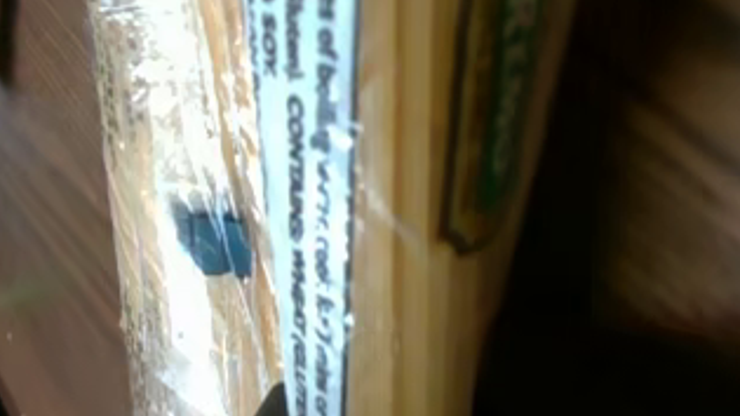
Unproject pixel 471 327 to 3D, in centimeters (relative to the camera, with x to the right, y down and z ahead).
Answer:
(0.9, 1.0, 6.6)

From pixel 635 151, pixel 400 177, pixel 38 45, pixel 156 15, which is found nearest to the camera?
pixel 400 177

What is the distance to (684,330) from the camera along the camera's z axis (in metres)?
0.09

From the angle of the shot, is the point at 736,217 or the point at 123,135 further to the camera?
the point at 123,135

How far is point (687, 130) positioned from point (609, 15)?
0.049 ft

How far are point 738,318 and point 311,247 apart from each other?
0.155ft

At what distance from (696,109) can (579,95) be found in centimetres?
1.4

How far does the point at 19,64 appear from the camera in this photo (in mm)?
230

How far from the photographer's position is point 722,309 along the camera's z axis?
0.08 m

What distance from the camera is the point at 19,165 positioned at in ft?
0.83

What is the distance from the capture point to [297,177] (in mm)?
62

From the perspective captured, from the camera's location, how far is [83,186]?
215 mm

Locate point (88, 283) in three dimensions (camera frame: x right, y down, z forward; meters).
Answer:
(-0.084, 0.022, 0.232)

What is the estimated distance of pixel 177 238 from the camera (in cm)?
13.8

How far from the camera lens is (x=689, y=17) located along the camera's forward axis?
74 mm

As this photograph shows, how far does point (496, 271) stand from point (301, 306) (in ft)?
0.06

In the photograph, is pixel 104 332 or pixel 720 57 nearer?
pixel 720 57

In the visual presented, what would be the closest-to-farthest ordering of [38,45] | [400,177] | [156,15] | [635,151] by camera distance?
[400,177] < [635,151] < [156,15] < [38,45]

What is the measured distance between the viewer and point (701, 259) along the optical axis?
3.19 inches

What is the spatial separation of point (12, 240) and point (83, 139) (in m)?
0.10

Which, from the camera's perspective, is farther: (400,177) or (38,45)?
(38,45)

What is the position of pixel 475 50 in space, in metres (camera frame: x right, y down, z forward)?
(0.008, -0.012, 0.057)

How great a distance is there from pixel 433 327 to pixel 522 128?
18 millimetres
